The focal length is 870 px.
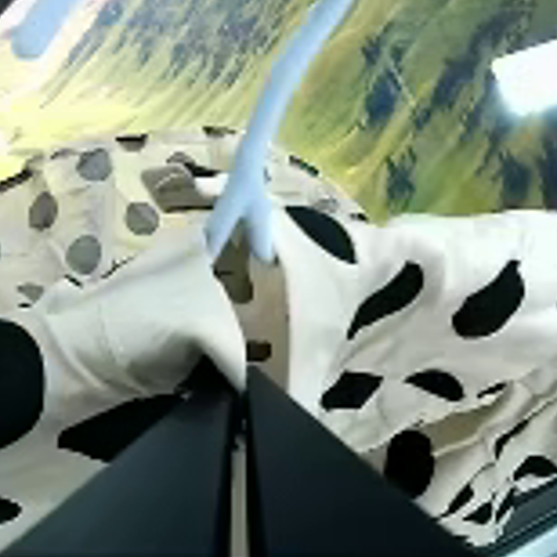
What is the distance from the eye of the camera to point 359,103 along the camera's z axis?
741mm

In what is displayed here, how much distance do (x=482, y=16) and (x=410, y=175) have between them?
19.6 centimetres

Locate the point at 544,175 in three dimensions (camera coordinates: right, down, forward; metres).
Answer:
(0.232, -0.091, 0.779)

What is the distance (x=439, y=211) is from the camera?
2.408ft

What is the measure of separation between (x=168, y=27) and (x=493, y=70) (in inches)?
11.88

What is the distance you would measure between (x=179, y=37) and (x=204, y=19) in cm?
3.0

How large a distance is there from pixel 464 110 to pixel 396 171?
0.331 ft

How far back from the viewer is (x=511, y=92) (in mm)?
803

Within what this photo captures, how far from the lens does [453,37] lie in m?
0.80

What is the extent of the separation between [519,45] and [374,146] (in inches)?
7.88

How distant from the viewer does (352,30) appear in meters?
0.77

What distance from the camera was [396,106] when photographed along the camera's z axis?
0.76m

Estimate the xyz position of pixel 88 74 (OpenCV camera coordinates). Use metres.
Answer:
(-0.151, -0.163, 0.680)

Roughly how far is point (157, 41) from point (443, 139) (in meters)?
0.26

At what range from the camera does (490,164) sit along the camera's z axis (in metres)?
0.76

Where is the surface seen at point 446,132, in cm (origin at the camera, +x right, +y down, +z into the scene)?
(14.6, -12.7, 76.6)

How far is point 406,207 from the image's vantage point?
72.7cm

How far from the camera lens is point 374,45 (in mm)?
770
